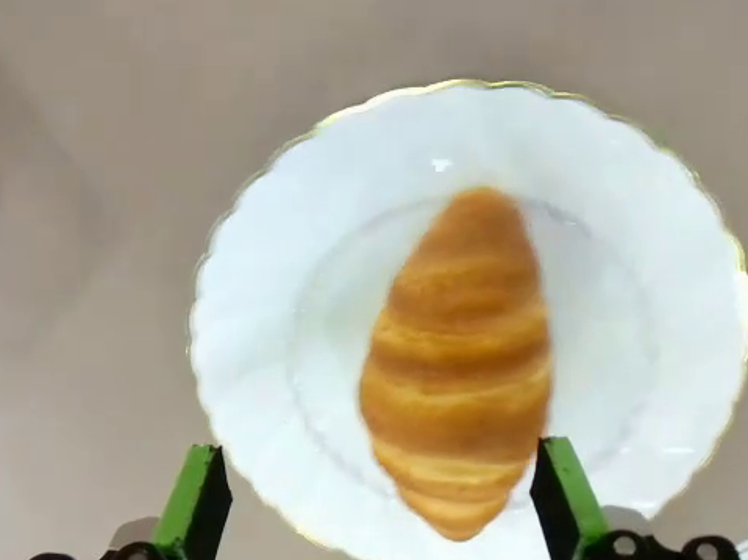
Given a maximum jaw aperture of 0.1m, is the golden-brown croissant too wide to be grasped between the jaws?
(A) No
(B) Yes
(A)

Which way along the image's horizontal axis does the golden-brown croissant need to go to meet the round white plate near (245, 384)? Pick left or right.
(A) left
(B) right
(A)

